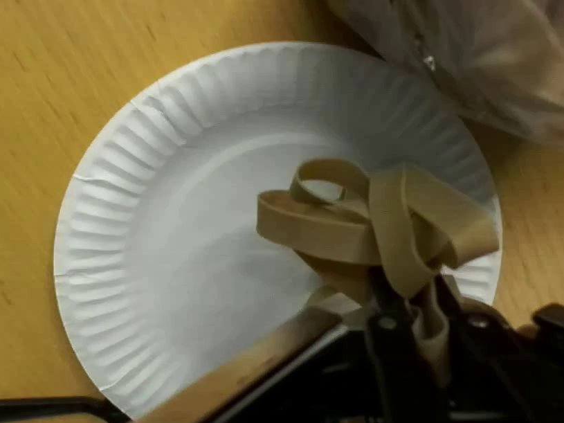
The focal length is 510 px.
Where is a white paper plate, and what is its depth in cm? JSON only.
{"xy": [176, 286], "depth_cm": 26.6}
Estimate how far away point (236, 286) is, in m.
0.27
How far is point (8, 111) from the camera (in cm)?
22.7
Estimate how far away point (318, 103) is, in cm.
24.5
